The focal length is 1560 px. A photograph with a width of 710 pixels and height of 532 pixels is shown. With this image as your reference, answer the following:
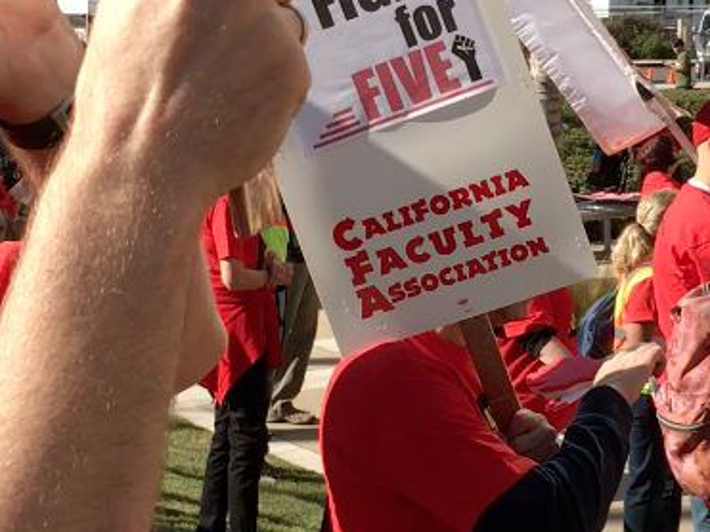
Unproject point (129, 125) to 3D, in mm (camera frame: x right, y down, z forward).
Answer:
(-148, -92, 1026)

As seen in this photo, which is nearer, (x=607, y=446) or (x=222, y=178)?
(x=222, y=178)

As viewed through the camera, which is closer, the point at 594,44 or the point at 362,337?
the point at 362,337

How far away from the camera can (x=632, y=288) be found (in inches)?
252

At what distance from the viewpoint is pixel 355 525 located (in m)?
3.09

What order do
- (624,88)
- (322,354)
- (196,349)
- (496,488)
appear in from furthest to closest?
(322,354) → (624,88) → (496,488) → (196,349)

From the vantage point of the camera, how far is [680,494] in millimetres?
6820

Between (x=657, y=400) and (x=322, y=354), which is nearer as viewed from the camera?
(x=657, y=400)

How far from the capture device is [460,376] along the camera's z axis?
3145mm

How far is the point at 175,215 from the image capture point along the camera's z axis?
1011mm

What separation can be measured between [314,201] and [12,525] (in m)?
2.14

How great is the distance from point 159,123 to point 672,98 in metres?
25.4

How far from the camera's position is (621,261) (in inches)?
269

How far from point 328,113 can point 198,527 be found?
14.2 feet

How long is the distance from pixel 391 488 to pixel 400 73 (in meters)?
0.80

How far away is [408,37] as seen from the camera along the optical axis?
2977mm

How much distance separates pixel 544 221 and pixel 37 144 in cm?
159

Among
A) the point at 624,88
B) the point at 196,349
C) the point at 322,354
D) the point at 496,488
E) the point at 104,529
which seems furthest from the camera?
the point at 322,354

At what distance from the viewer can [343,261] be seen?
3024 millimetres

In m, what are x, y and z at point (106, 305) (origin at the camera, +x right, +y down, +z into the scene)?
(-0.15, 0.02, 0.98)

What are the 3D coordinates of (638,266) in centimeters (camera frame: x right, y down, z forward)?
(123, 0, 673)

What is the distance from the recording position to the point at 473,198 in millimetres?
3041

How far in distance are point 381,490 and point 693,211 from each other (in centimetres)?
332
